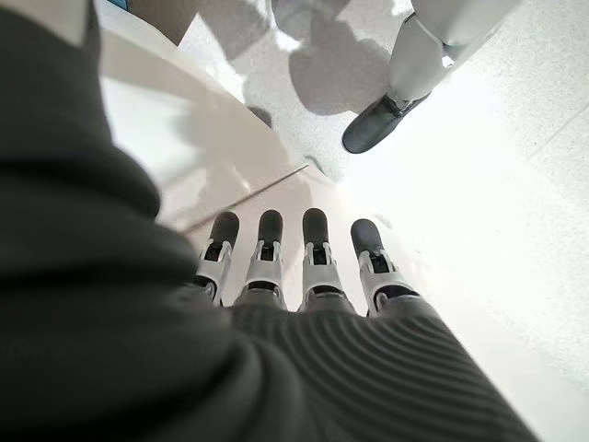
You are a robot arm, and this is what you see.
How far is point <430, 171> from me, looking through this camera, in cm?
53.5 centimeters
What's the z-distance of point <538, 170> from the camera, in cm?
48.3 centimeters
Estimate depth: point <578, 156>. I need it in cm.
45.8 centimeters
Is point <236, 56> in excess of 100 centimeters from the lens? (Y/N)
N
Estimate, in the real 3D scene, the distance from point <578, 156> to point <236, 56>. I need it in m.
0.648 meters
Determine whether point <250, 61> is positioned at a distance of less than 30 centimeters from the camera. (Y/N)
N
